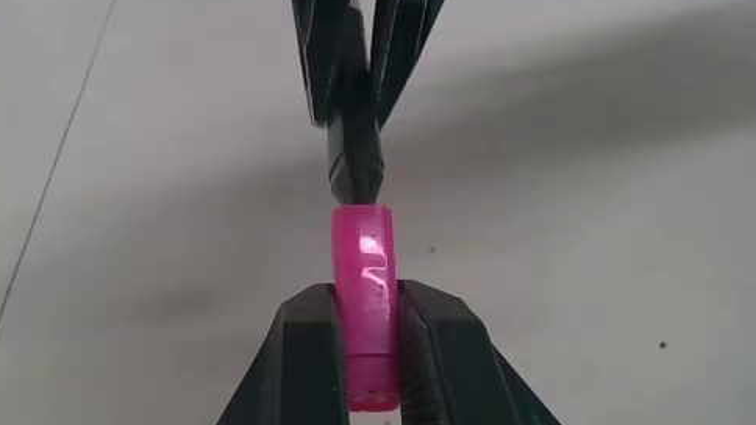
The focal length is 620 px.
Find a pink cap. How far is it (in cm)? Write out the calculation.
Location: (363, 228)
Edge pixels: (361, 206), (372, 412)
Size in the image = sqrt((372 - 361)^2 + (412 - 206)^2) = 206 px
Physical size ≈ 3.3 cm
Distance = focal length * physical size / size in the image = 620 * 3.3 / 206 = 9.9 cm
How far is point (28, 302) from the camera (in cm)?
25.1
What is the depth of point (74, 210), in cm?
28.2
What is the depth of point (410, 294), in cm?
9.1
